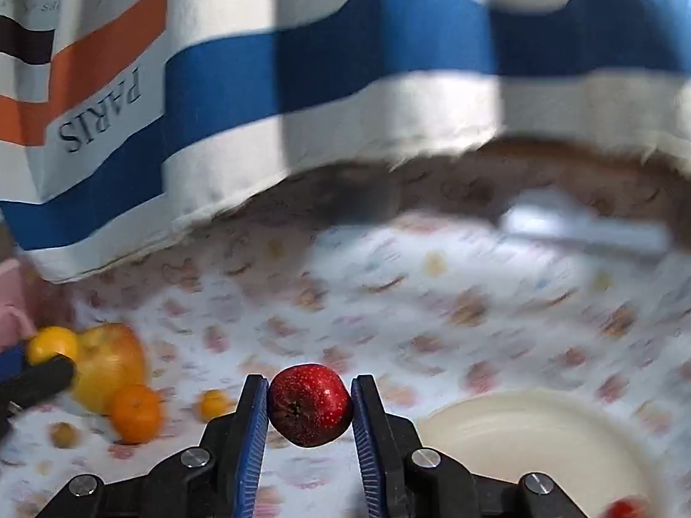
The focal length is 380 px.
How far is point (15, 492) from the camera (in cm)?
20.3
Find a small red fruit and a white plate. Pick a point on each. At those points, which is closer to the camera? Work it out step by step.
Small red fruit: at (311, 410), depth ≈ 11.0 cm
White plate: at (502, 435), depth ≈ 24.3 cm
Depths: 11.0 < 24.3
Closer: small red fruit
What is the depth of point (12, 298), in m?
0.394
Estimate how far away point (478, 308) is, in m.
0.268
